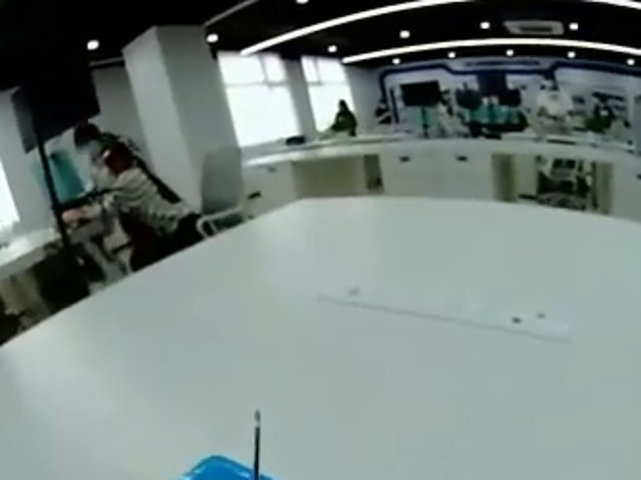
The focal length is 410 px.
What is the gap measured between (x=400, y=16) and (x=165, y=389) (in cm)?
577.9

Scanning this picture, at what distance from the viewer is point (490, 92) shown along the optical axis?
4.908m

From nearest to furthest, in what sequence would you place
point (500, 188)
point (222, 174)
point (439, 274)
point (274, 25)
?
point (439, 274)
point (222, 174)
point (500, 188)
point (274, 25)

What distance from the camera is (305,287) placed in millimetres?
537

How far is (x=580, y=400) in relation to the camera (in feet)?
0.834

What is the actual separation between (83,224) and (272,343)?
1855 millimetres

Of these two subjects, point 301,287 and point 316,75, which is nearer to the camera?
point 301,287

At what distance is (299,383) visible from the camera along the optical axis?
327mm

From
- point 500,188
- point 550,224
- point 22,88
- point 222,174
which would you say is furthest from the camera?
point 500,188

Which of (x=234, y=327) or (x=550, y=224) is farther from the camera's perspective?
(x=550, y=224)

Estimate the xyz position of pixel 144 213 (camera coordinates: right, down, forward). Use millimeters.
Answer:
(-902, -169, 1973)

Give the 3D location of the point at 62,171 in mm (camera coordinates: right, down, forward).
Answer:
(-1112, -372, 1528)

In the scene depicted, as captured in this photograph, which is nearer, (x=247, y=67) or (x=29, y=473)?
(x=29, y=473)

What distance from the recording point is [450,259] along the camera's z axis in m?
0.572

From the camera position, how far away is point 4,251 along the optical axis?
2.008 metres

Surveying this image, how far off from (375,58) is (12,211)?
18.776 ft

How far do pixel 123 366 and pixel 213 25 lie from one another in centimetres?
488.7

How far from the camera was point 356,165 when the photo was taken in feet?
12.473

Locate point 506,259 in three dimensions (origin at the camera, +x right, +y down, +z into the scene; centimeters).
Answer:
(27.4, 1.4, 55.3)

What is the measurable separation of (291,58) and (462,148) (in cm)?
439.1

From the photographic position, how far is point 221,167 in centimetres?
222.3

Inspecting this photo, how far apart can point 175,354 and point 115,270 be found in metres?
1.956

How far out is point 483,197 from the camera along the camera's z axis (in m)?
2.430
